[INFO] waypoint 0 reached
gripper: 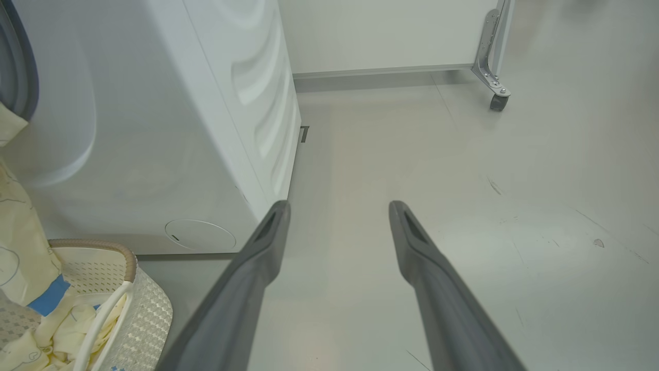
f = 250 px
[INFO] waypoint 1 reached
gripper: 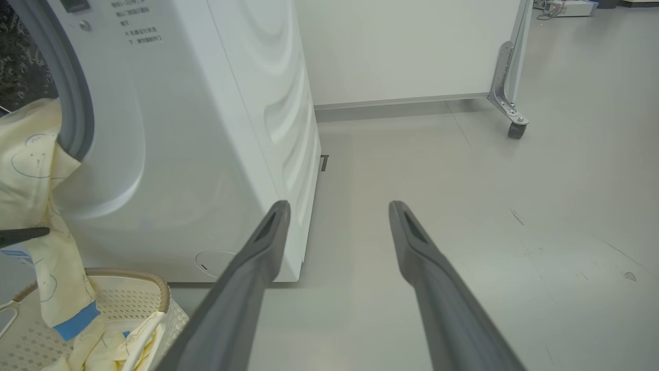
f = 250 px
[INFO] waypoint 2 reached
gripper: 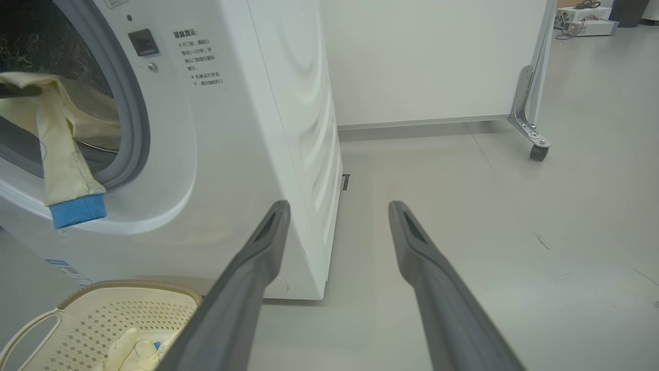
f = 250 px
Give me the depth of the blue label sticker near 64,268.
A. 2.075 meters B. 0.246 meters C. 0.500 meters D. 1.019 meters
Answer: C. 0.500 meters
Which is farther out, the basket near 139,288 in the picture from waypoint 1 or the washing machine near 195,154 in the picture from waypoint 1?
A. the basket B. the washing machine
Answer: A. the basket
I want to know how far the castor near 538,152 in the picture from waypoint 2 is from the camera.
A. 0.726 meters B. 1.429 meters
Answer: A. 0.726 meters
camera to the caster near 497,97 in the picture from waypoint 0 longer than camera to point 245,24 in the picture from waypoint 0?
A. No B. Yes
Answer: B. Yes
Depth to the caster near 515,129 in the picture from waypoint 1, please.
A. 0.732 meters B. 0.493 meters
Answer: A. 0.732 meters
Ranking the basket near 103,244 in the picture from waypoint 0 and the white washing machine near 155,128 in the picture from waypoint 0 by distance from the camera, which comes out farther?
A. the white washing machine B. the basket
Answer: B. the basket
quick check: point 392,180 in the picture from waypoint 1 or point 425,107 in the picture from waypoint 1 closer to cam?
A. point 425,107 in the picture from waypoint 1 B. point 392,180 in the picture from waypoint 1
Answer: B. point 392,180 in the picture from waypoint 1
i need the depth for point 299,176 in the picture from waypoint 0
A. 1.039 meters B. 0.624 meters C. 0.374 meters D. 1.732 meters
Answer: B. 0.624 meters
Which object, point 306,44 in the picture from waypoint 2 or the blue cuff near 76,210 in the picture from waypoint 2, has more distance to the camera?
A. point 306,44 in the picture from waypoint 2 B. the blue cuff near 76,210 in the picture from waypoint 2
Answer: A. point 306,44 in the picture from waypoint 2
